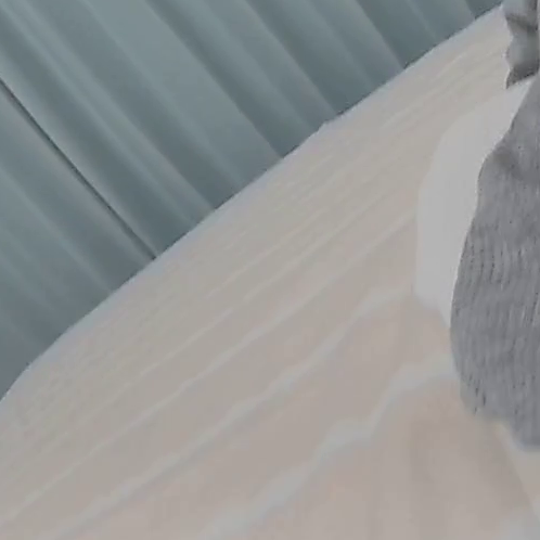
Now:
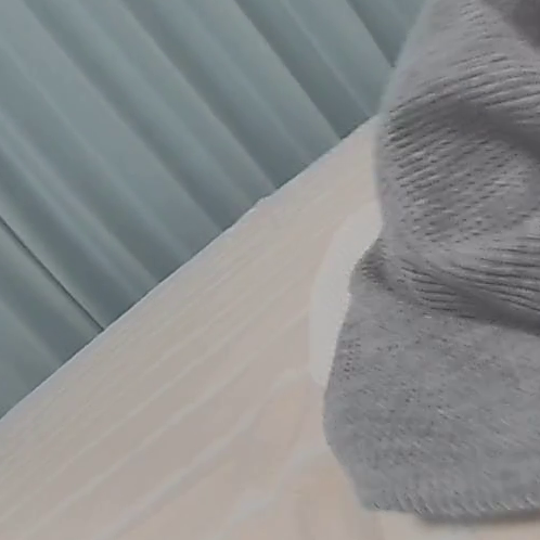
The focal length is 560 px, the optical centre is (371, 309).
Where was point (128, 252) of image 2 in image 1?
[185, 180]
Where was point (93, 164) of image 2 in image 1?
[150, 90]
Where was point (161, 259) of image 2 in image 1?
[220, 186]
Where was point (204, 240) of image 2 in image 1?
[263, 169]
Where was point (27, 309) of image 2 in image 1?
[82, 237]
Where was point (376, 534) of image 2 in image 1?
[512, 479]
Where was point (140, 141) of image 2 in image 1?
[198, 67]
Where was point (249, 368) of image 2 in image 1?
[329, 290]
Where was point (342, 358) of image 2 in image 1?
[471, 269]
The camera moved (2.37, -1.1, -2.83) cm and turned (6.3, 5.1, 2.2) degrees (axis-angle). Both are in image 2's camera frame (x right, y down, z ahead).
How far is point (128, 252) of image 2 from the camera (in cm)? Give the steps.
In image 1: (185, 180)
Lens distortion: too large to triangulate
Depth ≈ 132.8 cm
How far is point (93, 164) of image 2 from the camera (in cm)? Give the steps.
In image 1: (150, 90)
Lens distortion: too large to triangulate
Depth ≈ 124.7 cm
